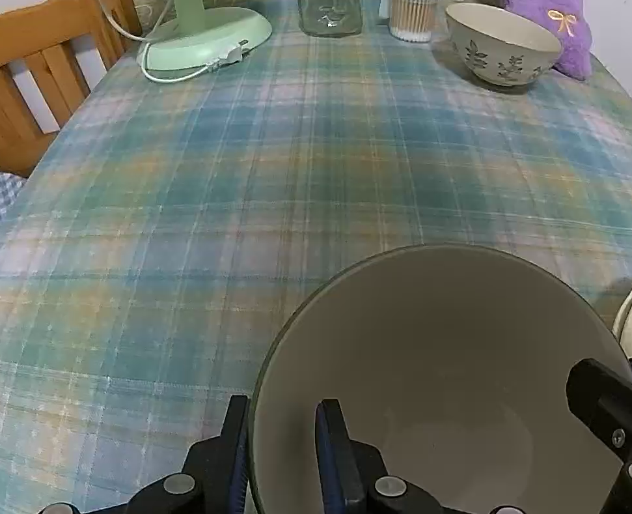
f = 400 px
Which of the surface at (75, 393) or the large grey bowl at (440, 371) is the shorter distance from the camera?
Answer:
The large grey bowl at (440, 371)
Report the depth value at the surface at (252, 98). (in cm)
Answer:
About 35.1 cm
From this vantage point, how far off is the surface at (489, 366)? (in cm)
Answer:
About 13.0 cm
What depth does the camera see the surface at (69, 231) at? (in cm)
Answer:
About 26.1 cm
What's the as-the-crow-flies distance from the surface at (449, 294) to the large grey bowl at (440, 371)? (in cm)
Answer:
About 2.8 cm
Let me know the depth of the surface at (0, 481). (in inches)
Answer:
About 5.9 in
